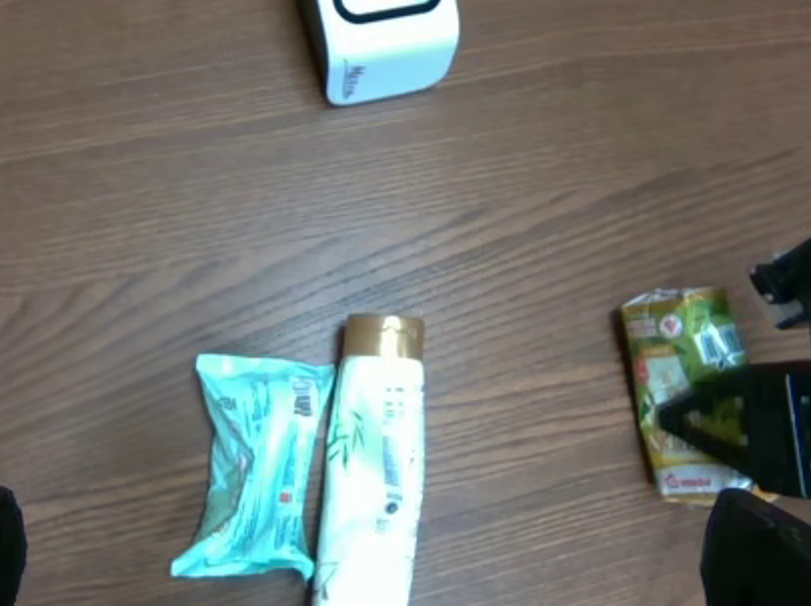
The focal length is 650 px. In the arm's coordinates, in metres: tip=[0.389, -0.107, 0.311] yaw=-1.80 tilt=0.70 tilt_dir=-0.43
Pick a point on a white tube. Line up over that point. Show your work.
White tube: at (379, 425)
Where the gripper would land: (268, 464)
Offset right in the picture ~ 0.061 m
Offset up in the picture ~ 0.023 m
Picture right, in the arm's axes = (cos(yaw), sin(yaw)) = (cos(-1.80), sin(-1.80)) = (-0.227, -0.974)
Picture up, in the arm's axes = (-sin(yaw), cos(yaw)) = (0.974, -0.227)
Move = offset right * picture right + offset up * picture up = 0.061 * (-0.227, -0.974) + 0.023 * (0.974, -0.227) = (0.009, -0.065) m
Target = tip + move = (0.389, -0.107) + (0.009, -0.065) = (0.398, -0.172) m
Length of the move = sqrt(0.009**2 + (-0.065)**2) = 0.066 m
Lined up already (within 0.02 m)? 0.066 >= 0.02, so no
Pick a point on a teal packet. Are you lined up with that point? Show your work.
Teal packet: at (263, 393)
Where the gripper would land: (268, 464)
Offset right in the picture ~ -0.004 m
Offset up in the picture ~ 0.040 m
Picture right, in the arm's axes = (cos(yaw), sin(yaw)) = (cos(-1.80), sin(-1.80)) = (-0.227, -0.974)
Picture up, in the arm's axes = (-sin(yaw), cos(yaw)) = (0.974, -0.227)
Move = offset right * picture right + offset up * picture up = -0.004 * (-0.227, -0.974) + 0.040 * (0.974, -0.227) = (0.040, -0.005) m
Target = tip + move = (0.389, -0.107) + (0.040, -0.005) = (0.429, -0.112) m
Length of the move = sqrt(0.040**2 + (-0.005)**2) = 0.040 m
Lined up (within 0.02 m)? 0.040 >= 0.02, so no
